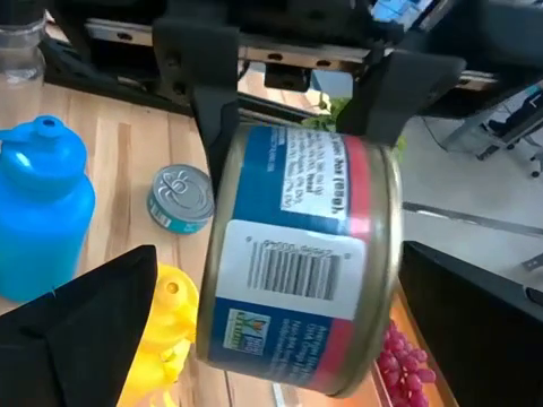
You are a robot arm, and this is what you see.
Looking at the gripper, is the blue bottle at column 35, row 190 off to its left or its right?
=> left
which way in the cam pic up or down so the jaws face the tuna can at column 302, row 261
=> up
By how much, and which way, is the tuna can at column 302, row 261 off to the side of the gripper? No need to be exact.
=> 1mm right
